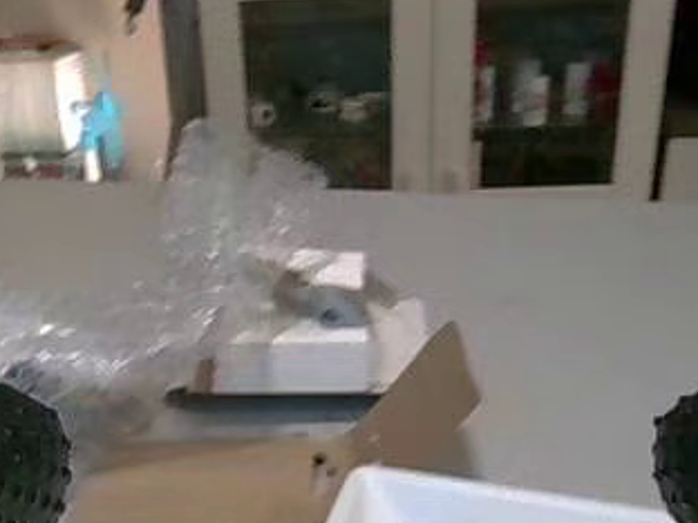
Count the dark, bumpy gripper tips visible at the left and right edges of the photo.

Two

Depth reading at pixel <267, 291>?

approx. 364 mm

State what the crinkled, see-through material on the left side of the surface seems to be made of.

It seems to be made of clear plastic.

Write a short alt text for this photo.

A cluttered pale work surface with clear plastic wrap, white blocky objects and brown cardboard in front of glass-fronted cabinets.

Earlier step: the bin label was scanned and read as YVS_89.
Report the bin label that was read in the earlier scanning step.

The bin label was read as YVS_89.

